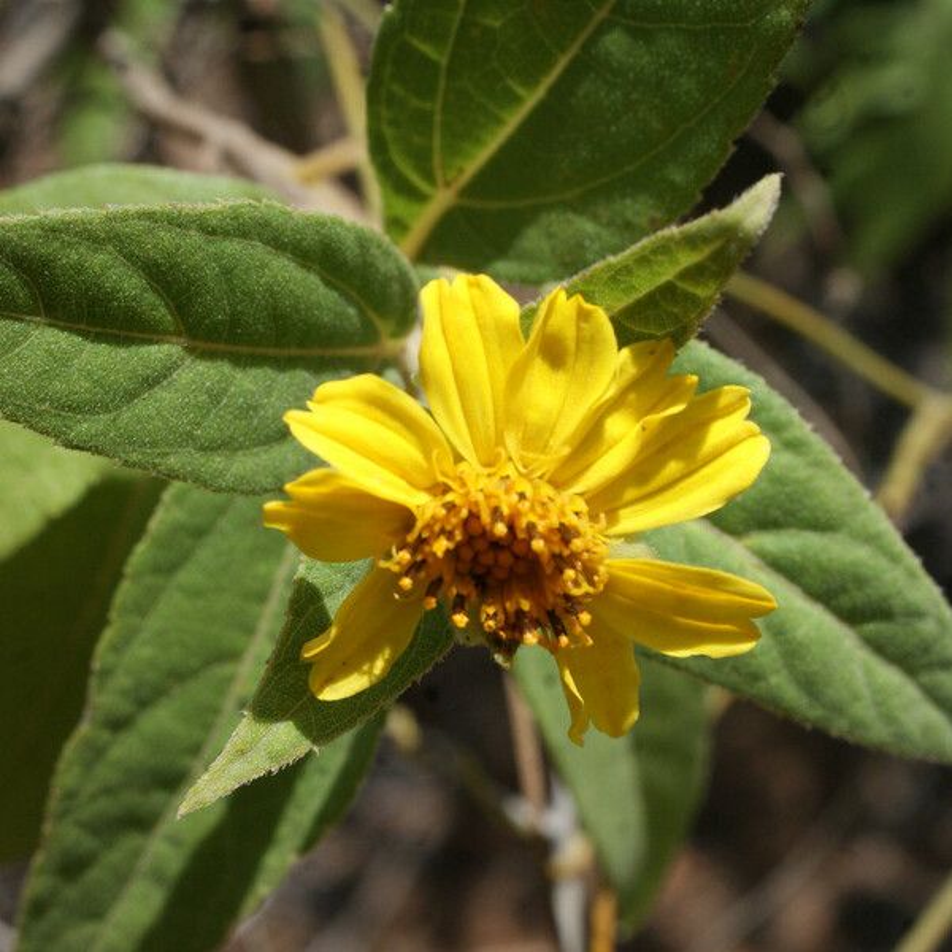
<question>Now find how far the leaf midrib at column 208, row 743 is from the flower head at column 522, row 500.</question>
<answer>about 4cm</answer>
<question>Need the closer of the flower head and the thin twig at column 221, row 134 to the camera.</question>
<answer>the flower head</answer>
